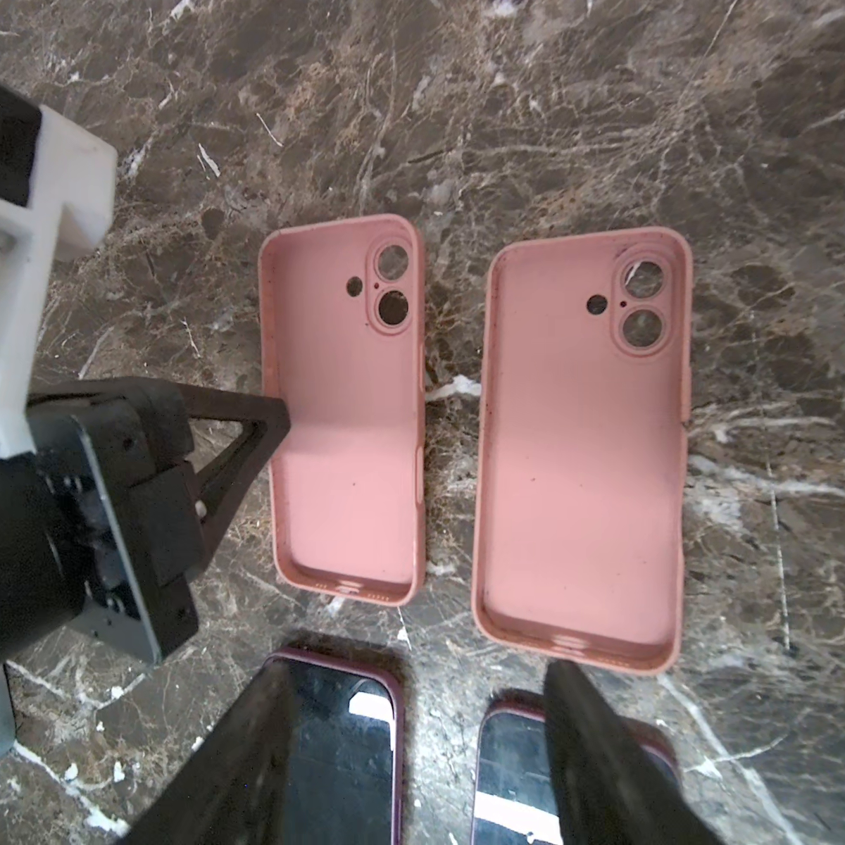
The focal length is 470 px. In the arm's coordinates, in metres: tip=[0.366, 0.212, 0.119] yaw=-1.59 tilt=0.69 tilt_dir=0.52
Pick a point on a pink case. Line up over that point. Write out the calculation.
Pink case: at (585, 403)
Where the gripper would land: (513, 580)
Error right in the image ≈ 0.030 m
Error up in the image ≈ 0.066 m
Image right, in the arm's axes = (cos(yaw), sin(yaw)) = (cos(-1.59), sin(-1.59)) = (-0.019, -1.000)
Image up, in the arm's axes = (-sin(yaw), cos(yaw)) = (1.000, -0.019)
Move = error right × image right + error up × image up = 0.030 × (-0.019, -1.000) + 0.066 × (1.000, -0.019) = (0.065, -0.031) m
Target = tip + move = (0.366, 0.212) + (0.065, -0.031) = (0.431, 0.181) m
Distance to move = √(0.065² + (-0.031)²) = 0.072 m
Already lined up (within 0.02 m)? 0.072 ≥ 0.02, so no
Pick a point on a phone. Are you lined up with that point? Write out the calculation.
Phone: at (341, 802)
Where the gripper would land: (513, 580)
Error right in the image ≈ -0.077 m
Error up in the image ≈ -0.094 m
Image right, in the arm's axes = (cos(yaw), sin(yaw)) = (cos(-1.59), sin(-1.59)) = (-0.019, -1.000)
Image up, in the arm's axes = (-sin(yaw), cos(yaw)) = (1.000, -0.019)
Move = error right × image right + error up × image up = -0.077 × (-0.019, -1.000) + (-0.094) × (1.000, -0.019) = (-0.093, 0.079) m
Target = tip + move = (0.366, 0.212) + (-0.093, 0.079) = (0.273, 0.291) m
Distance to move = √((-0.093)² + 0.079²) = 0.122 m
Lined up (within 0.02 m)? 0.122 ≥ 0.02, so no
